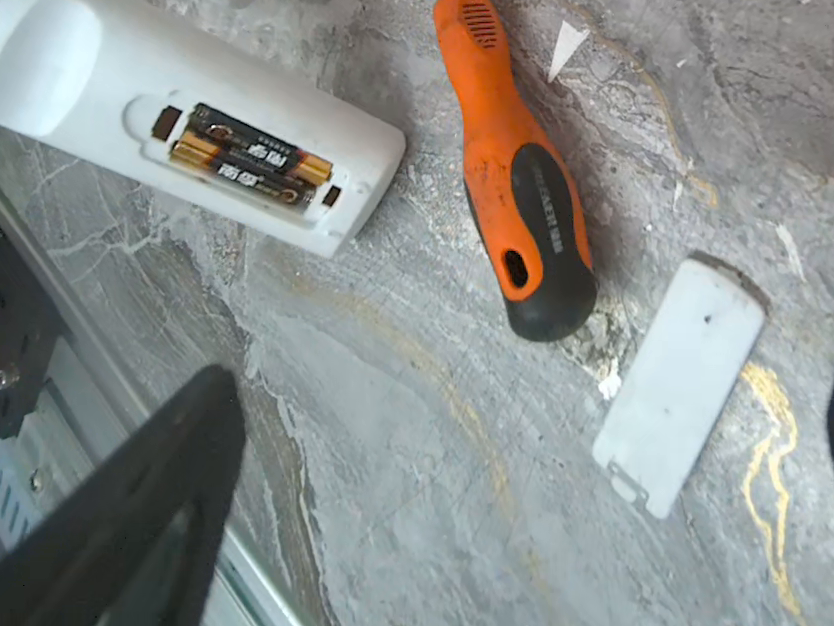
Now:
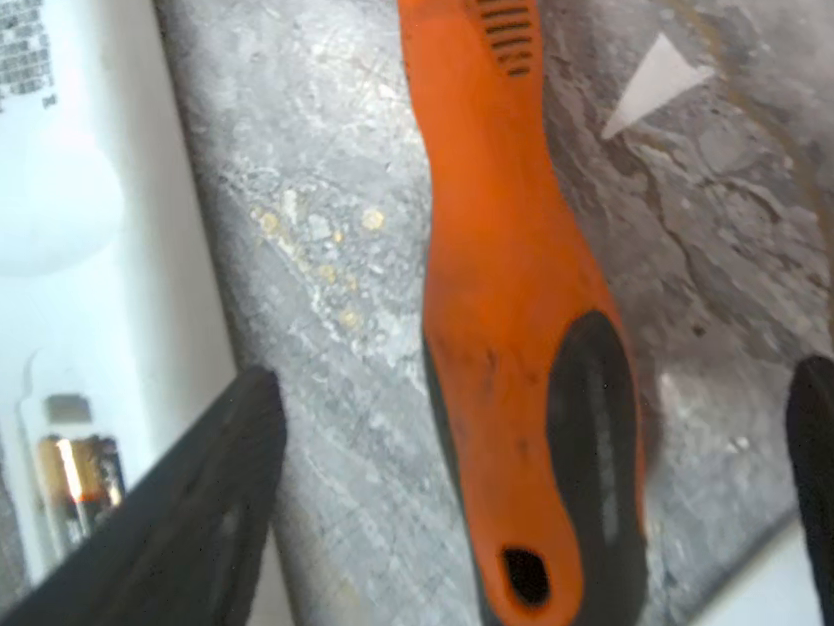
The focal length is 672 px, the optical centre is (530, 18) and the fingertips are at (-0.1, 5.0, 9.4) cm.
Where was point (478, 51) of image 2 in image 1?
[468, 39]
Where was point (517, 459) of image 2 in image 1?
[500, 204]
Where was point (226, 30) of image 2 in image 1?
[373, 90]
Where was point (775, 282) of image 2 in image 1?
[641, 128]
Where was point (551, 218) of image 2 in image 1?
[512, 107]
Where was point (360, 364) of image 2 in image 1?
[457, 254]
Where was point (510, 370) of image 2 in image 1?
[493, 166]
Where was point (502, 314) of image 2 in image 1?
[488, 145]
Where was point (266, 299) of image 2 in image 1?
[406, 233]
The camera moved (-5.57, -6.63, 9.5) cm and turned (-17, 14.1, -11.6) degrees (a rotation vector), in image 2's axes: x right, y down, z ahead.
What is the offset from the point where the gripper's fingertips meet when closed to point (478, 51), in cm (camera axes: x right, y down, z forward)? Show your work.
Match in image 1: (468, 39)
Lens distortion: small
With the camera's turn undone = (468, 39) rotated by (17, -14.1, 11.6) degrees = (306, -202)
Disparity in y = -202 - 51 = -253 px
Pixels from centre = -202 - 18 = -220 px
Depth = (focal length * move down - pixels from centre * move ahead) / disparity = (672 * (-6.63) - (-220) * 9.5) / (-253) = (-4455.36 - (-2090)) / (-253) = -2365.36 / (-253) = 9.3 cm
Right of the camera = (x - centre x) * depth / focal length = (478 - 530) * 9.3 / 672 = -0.7 cm
Down from the camera = (y - centre y) * depth / focal length = (51 - 18) * 9.3 / 672 = 0.5 cm
Offset = (right, down, depth) - fingertips = (-0.7, 0.5, 9.3) - (-0.1, 5.0, 9.4) = (-0.6, -4.5, -0.1) cm
Is that point where the fingertips would close? no
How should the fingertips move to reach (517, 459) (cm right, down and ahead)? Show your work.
Match in image 1: (500, 204)
Lens distortion: small
With the camera's turn undone = (500, 204) rotated by (17, -14.1, 11.6) degrees = (315, -23)
Disparity in y = -23 - 459 = -482 px
Pixels from centre = -23 - 18 = -41 px
Depth = (focal length * move down - pixels from centre * move ahead) / disparity = (672 * (-6.63) - (-41) * 9.5) / (-482) = (-4455.36 - (-389.5)) / (-482) = -4065.86 / (-482) = 8.4 cm
Right of the camera ~ -0.1 cm
Down from the camera ~ 5.2 cm
Offset = (right, down, depth) - fingertips = (-0.1, 5.2, 8.4) - (-0.1, 5.0, 9.4) = (0.0, 0.2, -1.0) cm
Is that point where the fingertips would close? yes
